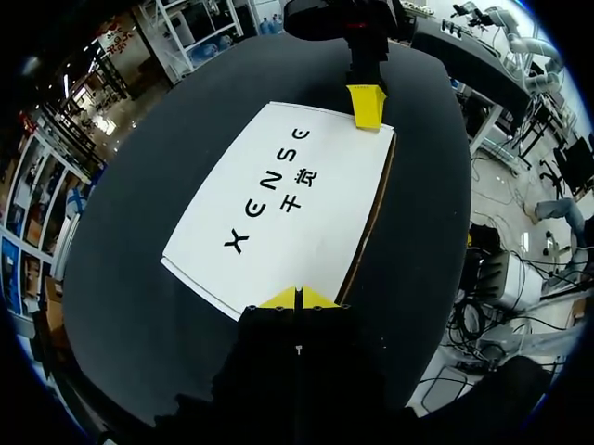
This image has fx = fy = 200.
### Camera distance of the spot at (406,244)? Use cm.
15.0 centimeters

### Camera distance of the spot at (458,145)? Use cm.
18.1 centimeters

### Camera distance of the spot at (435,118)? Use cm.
20.3 centimeters

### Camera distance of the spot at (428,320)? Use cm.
12.1 centimeters

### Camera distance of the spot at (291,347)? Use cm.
6.3 centimeters

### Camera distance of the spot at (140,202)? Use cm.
22.1 centimeters

